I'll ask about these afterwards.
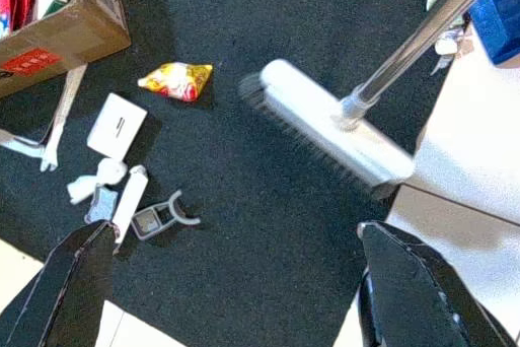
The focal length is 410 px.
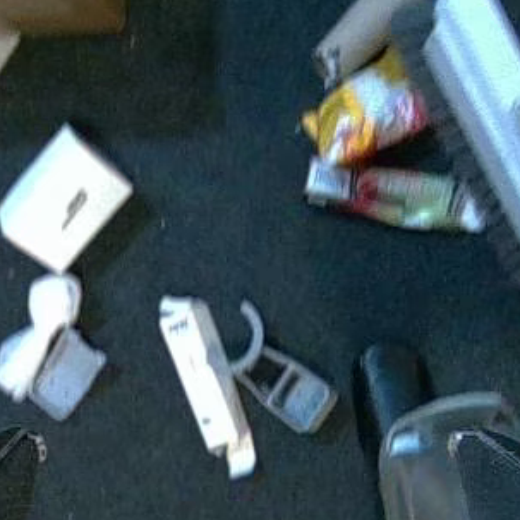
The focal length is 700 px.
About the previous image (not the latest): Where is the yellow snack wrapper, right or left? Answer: left
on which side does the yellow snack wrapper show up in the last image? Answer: right
